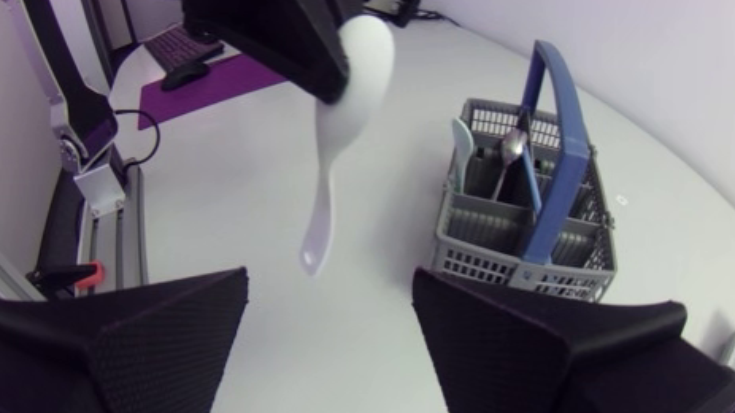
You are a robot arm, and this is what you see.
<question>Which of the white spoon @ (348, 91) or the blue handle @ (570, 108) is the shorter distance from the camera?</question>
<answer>The white spoon.</answer>
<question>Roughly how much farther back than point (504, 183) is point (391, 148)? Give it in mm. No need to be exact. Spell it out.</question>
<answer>One hundred fifty-nine millimetres.</answer>
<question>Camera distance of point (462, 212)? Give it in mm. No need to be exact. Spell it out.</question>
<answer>Three hundred eight millimetres.</answer>
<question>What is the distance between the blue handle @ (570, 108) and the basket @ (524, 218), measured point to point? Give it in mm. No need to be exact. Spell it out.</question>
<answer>One hundred eleven millimetres.</answer>
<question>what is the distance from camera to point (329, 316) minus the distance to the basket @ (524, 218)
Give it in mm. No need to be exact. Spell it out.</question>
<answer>Fifty-five millimetres.</answer>
